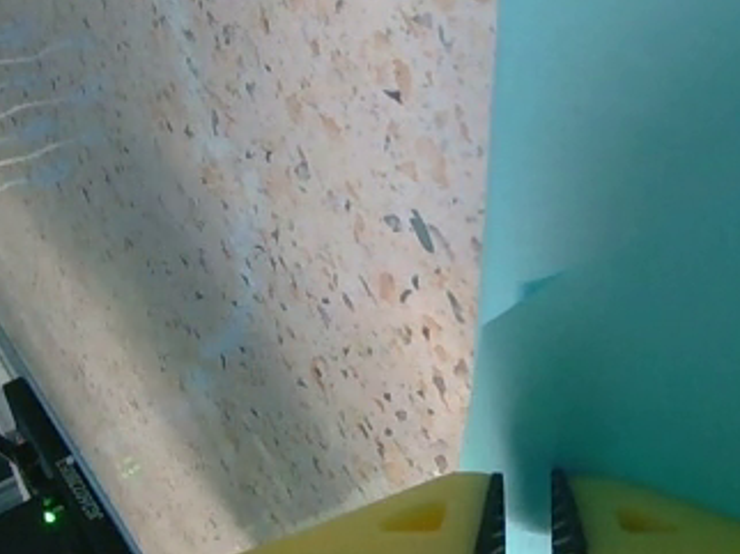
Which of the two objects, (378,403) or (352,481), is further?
(352,481)

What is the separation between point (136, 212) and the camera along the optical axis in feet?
0.67

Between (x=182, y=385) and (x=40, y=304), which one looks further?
(x=40, y=304)

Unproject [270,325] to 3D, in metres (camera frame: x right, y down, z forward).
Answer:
(-0.016, 0.008, 0.160)

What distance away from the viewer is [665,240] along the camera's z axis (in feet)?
0.23

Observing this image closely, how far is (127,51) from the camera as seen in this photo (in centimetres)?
17.0

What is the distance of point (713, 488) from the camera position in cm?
7.6

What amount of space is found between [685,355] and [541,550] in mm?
40

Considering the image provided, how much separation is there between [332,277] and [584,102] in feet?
0.21

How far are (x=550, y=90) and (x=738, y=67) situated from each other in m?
0.02

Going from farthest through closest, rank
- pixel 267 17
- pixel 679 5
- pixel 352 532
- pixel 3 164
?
pixel 3 164, pixel 267 17, pixel 352 532, pixel 679 5

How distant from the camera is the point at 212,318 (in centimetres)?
18.7

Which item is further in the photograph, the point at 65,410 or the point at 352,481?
the point at 65,410

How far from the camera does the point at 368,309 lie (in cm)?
12.4

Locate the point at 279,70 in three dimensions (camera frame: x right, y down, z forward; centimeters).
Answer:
(-1.2, -2.7, 11.9)

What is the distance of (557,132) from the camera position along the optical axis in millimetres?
76

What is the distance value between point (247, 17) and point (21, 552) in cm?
37.4

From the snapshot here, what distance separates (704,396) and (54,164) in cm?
22.1

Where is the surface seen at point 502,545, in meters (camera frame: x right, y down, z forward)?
(0.014, 0.027, 0.093)

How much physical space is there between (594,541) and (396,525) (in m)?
0.02

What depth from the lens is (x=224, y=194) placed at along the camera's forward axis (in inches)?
6.08

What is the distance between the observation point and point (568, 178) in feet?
0.25

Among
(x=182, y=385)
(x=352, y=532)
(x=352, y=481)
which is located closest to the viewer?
(x=352, y=532)
